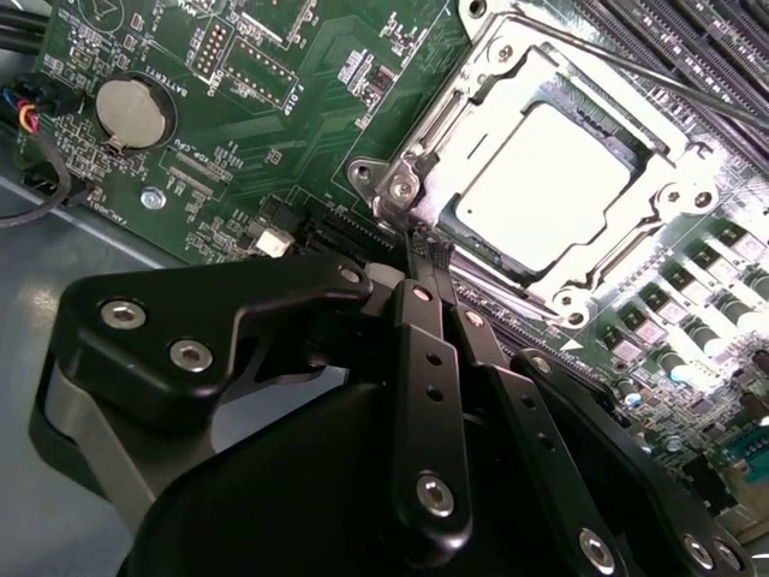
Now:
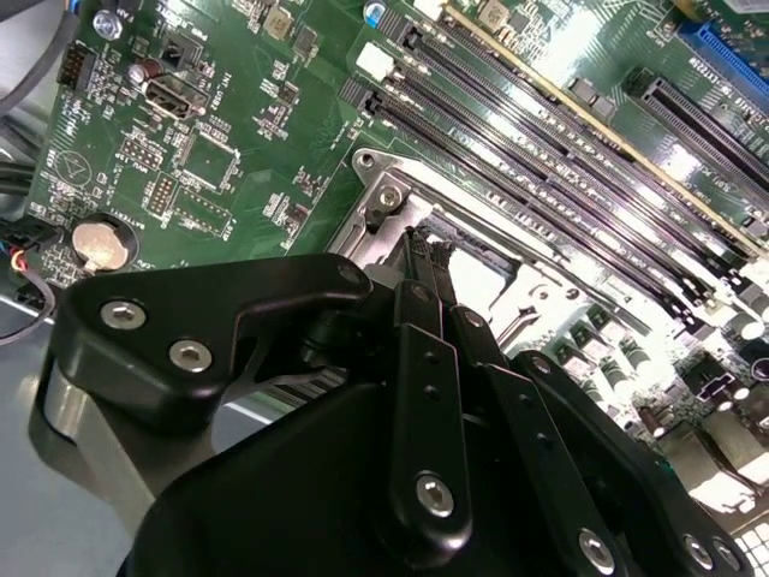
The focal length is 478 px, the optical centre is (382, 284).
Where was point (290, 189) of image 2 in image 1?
[375, 44]
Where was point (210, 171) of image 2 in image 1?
[277, 16]
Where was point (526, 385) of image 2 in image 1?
on the gripper
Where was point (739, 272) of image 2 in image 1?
out of view
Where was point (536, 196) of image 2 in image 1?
[683, 62]
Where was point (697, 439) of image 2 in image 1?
out of view
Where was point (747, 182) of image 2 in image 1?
out of view
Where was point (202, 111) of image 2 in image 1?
out of view
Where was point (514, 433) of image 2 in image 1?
on the gripper
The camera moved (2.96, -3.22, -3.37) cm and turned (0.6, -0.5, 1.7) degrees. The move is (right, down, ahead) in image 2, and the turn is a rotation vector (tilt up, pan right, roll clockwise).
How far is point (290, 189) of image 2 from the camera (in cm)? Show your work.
Match in image 1: (375, 44)
Lens distortion: small
With the camera's turn undone = (375, 44) rotated by (-0.6, 0.5, -1.7) degrees = (372, 51)
Shift in y = 51 − 189 = -138 px
Pixels from centre = 51 − 284 = -233 px
Depth = (focal length × move down − pixels from centre × move ahead) ÷ shift = (478 × (-3.22) − (-233) × (-3.37)) ÷ (-138) = (-1539.16 − 785.21) ÷ (-138) = -2324.37 ÷ (-138) = 16.8 cm
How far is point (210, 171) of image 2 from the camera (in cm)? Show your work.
Match in image 1: (277, 16)
Lens distortion: small
With the camera's turn undone = (277, 16) rotated by (-0.6, 0.5, -1.7) degrees = (274, 26)
Shift in y = 26 − 171 = -145 px
Pixels from centre = 26 − 284 = -258 px
Depth = (focal length × move down − pixels from centre × move ahead) ÷ shift = (478 × (-3.22) − (-258) × (-3.37)) ÷ (-145) = (-1539.16 − 869.46) ÷ (-145) = -2408.62 ÷ (-145) = 16.6 cm
